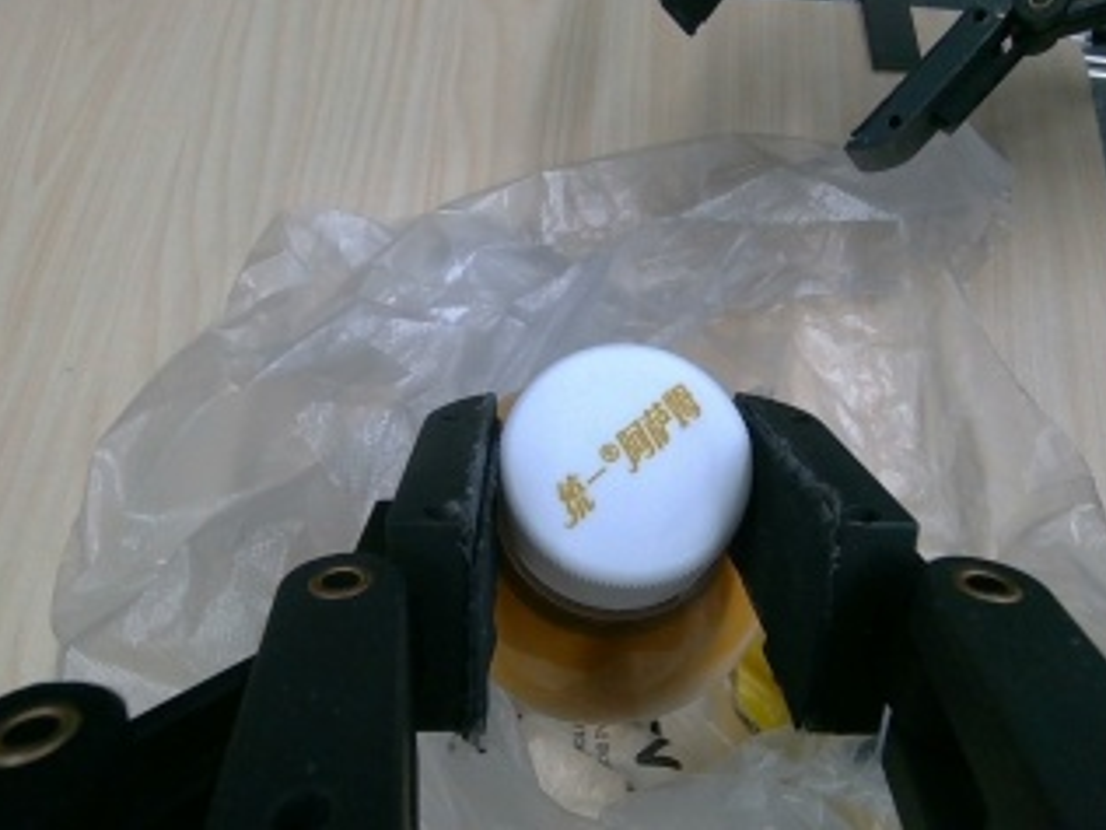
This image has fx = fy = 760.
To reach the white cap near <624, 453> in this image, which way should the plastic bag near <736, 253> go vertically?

down

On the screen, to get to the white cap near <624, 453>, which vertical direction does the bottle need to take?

up

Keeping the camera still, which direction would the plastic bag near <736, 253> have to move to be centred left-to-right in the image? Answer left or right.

left

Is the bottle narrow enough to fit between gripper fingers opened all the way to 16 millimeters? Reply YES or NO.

NO.

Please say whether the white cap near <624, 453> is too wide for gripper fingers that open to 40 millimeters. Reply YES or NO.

NO.

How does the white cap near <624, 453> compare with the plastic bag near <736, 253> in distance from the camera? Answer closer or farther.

closer

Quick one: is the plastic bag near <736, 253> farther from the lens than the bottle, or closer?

farther

